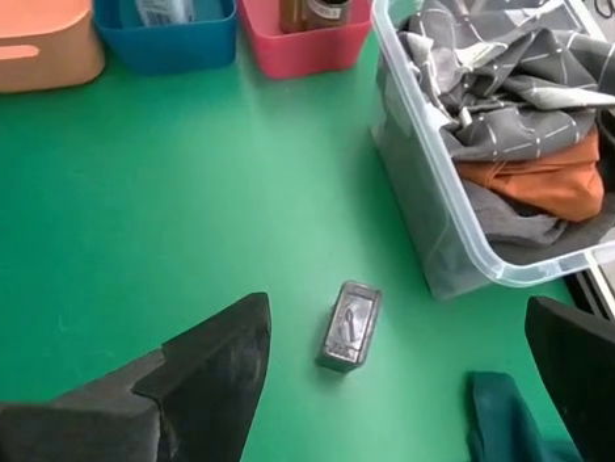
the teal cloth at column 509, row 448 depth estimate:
346 millimetres
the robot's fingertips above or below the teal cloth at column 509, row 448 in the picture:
Above
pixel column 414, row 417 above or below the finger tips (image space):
Below
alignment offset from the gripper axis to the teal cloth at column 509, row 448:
Right 110 millimetres, down 226 millimetres
